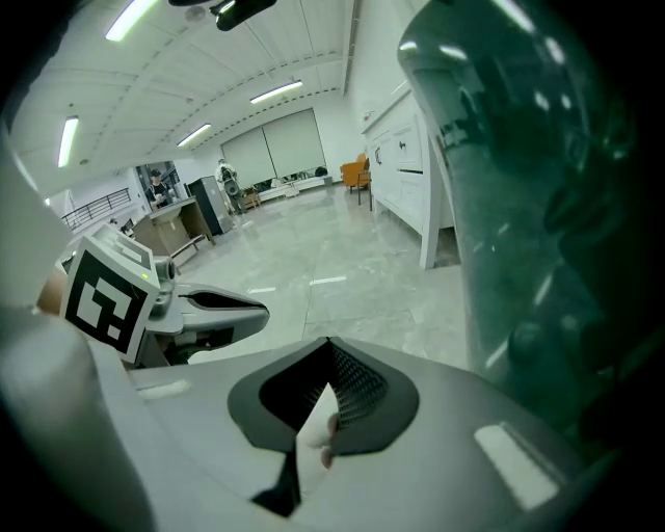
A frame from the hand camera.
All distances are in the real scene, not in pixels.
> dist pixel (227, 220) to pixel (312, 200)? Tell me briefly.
Close to 1.58 m.
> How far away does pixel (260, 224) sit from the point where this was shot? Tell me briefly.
Approximately 2.13 m.
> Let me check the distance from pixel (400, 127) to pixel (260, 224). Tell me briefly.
Looks like 2.09 m.
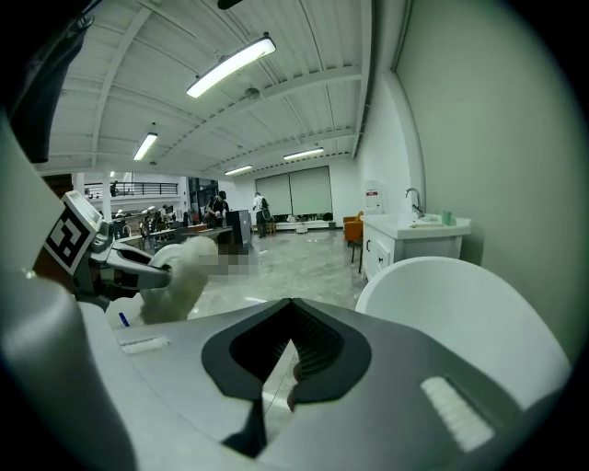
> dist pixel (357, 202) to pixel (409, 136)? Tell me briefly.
Close to 3.28 m.
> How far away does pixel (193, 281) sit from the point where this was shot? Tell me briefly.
Approximately 0.17 m.
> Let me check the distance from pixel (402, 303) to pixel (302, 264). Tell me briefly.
Looks like 1.82 m.
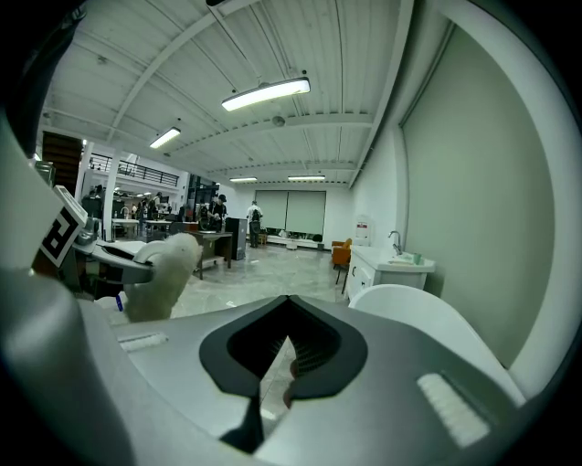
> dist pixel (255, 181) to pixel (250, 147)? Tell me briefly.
Close to 1.72 m.
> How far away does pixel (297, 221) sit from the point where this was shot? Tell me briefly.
Approximately 4.69 m.
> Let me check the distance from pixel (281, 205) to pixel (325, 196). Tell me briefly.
Looks like 1.52 m.
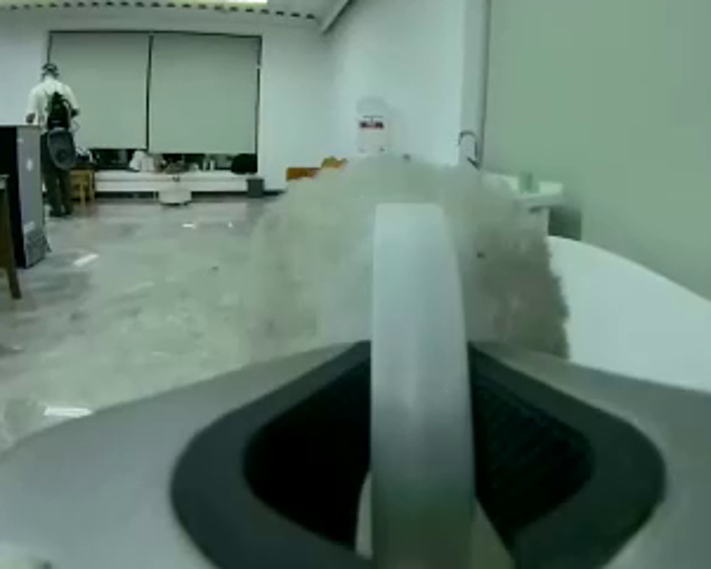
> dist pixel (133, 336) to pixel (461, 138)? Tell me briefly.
Close to 1.87 m.
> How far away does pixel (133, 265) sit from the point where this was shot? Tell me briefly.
Approximately 2.44 m.
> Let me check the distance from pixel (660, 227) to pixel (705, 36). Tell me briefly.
Looks like 0.66 m.
